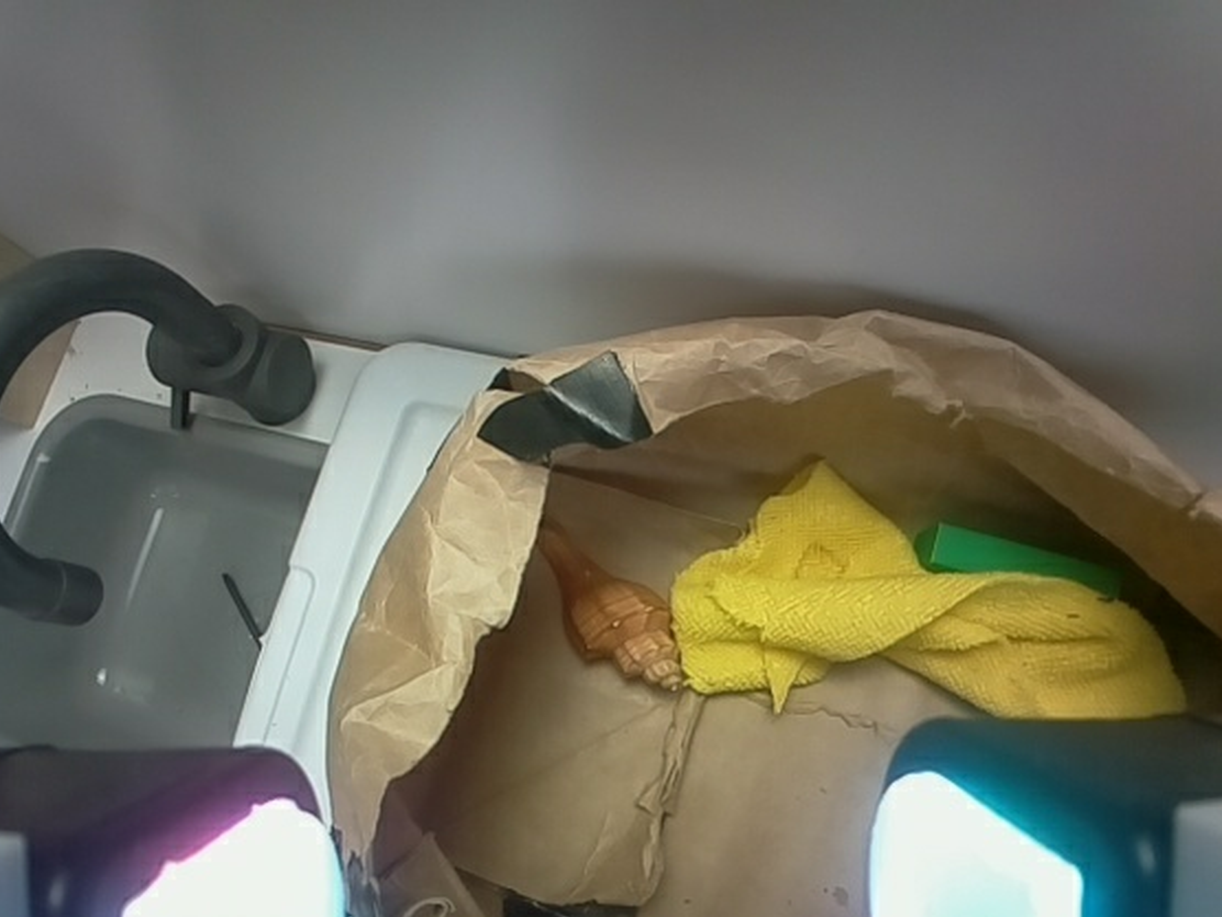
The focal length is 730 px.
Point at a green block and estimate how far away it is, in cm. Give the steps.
Position in the image: (1014, 557)
Edge pixels: (916, 543), (1116, 574)
Apparent size = √((1116 - 916)² + (574 - 543)²) = 202 px
Physical size ≈ 6.2 cm
Depth = focal length × physical size / apparent size = 730 × 6.2 / 202 = 22.4 cm
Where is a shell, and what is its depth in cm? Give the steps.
Position in the image: (609, 614)
Edge pixels: (580, 651), (629, 581)
Apparent size = √((629 - 580)² + (651 - 581)²) = 85 px
Physical size ≈ 3.0 cm
Depth = focal length × physical size / apparent size = 730 × 3.0 / 85 = 25.8 cm
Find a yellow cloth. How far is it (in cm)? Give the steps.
Position in the image: (897, 614)
Edge pixels: (674, 583), (1104, 596)
Apparent size = √((1104 - 674)² + (596 - 583)²) = 430 px
Physical size ≈ 13.7 cm
Depth = focal length × physical size / apparent size = 730 × 13.7 / 430 = 23.3 cm
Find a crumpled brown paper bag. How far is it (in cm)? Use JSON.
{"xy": [447, 660], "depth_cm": 16.5}
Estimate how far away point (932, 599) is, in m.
0.221
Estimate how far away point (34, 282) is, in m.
0.216
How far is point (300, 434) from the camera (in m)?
0.332
